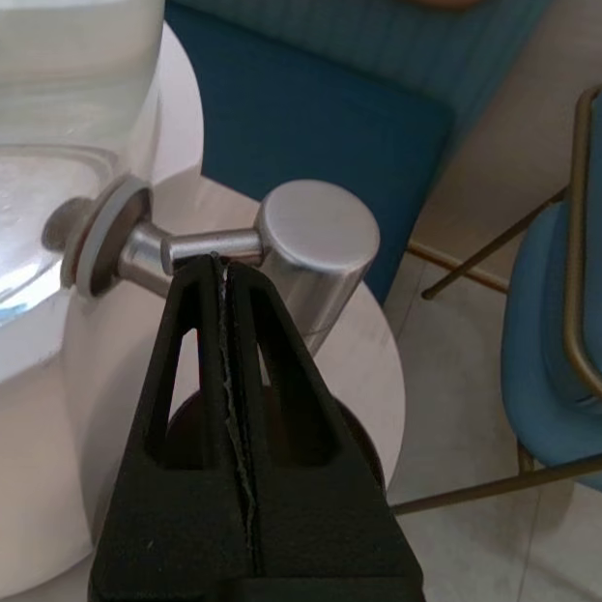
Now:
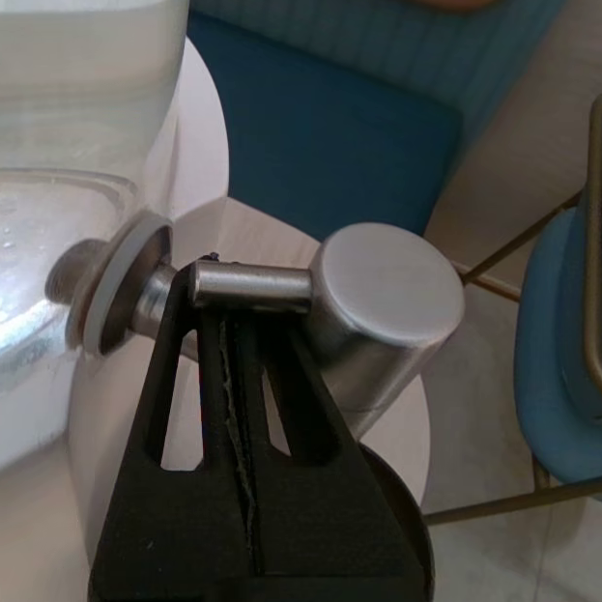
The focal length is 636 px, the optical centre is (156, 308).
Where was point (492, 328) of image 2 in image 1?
[483, 321]
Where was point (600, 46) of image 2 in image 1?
[586, 44]
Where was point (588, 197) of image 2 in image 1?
[572, 189]
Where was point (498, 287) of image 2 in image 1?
[488, 280]
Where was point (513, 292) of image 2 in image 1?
[502, 284]
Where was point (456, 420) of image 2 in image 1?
[447, 410]
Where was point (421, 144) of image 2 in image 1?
[412, 139]
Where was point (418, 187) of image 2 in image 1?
[409, 181]
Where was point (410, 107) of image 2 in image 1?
[402, 103]
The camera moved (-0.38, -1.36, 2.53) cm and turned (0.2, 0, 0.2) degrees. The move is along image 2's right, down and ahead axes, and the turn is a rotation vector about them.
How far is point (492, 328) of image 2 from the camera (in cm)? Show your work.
In image 1: (483, 321)
Lens distortion: small
Without the rotation = (483, 321) rotated by (-0.2, 0, -0.2) degrees = (483, 322)
Parallax in x = 483 - 492 = -9 px, too small to triangulate
Estimated depth: about 132.9 cm
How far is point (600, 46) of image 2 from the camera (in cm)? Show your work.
In image 1: (586, 44)
Lens distortion: too large to triangulate
Estimated depth: about 92.4 cm
